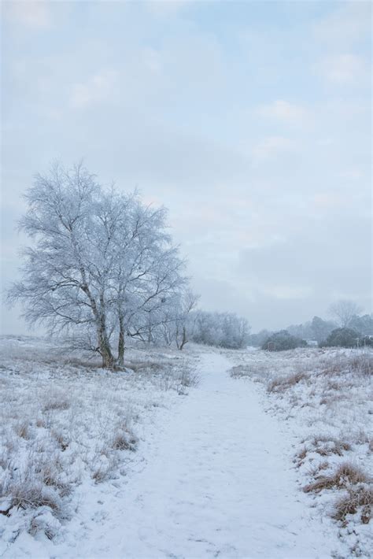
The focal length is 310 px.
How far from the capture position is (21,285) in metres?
15.9

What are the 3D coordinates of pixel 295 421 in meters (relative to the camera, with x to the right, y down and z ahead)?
(3.09, 4.03, 8.73)

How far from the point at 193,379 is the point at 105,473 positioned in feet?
37.2

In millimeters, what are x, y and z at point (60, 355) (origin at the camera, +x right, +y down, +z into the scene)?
(-8140, 4925, 19969)

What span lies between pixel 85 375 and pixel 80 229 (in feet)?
24.5

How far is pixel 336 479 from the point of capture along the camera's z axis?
479 cm

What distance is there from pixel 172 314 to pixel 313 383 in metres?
8.64

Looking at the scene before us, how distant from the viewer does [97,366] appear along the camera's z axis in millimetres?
17375

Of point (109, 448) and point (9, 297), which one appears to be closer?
point (109, 448)

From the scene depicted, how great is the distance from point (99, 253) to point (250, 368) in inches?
546

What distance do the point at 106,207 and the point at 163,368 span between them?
10.3 metres

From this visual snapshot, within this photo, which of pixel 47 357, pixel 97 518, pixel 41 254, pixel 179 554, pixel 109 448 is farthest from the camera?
pixel 47 357

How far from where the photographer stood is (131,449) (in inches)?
252

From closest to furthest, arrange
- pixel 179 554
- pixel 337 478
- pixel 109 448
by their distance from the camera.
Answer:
pixel 179 554
pixel 337 478
pixel 109 448

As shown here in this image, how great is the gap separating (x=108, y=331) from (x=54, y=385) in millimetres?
5616

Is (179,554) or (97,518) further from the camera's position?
(97,518)

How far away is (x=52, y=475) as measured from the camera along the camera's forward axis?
4.55 m

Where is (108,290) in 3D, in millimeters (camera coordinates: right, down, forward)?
(-4083, 560, 16219)

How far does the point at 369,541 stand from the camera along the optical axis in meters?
3.54

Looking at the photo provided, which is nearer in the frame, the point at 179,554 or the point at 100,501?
the point at 179,554

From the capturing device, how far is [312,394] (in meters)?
11.0

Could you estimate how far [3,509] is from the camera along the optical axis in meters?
3.72

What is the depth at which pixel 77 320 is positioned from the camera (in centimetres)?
1636
